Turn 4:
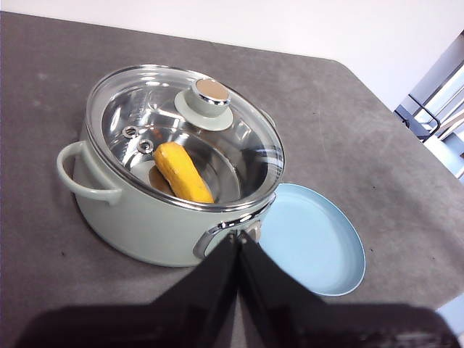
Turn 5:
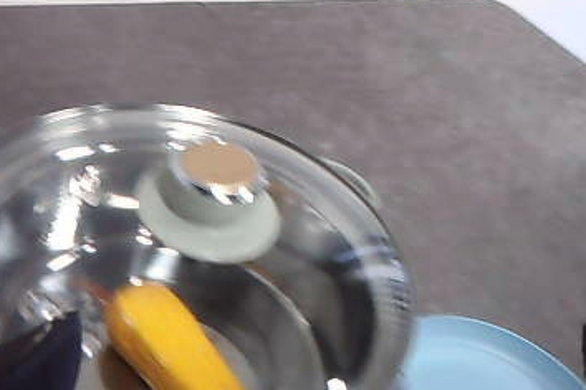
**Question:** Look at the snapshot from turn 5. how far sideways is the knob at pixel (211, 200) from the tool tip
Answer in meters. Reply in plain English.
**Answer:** Something like 0.058 m left.

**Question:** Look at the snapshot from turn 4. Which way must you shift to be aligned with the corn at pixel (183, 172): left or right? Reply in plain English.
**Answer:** I'd say left.

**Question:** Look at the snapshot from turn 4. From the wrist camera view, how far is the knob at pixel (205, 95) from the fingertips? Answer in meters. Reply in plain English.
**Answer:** 0.244 m, roughly.

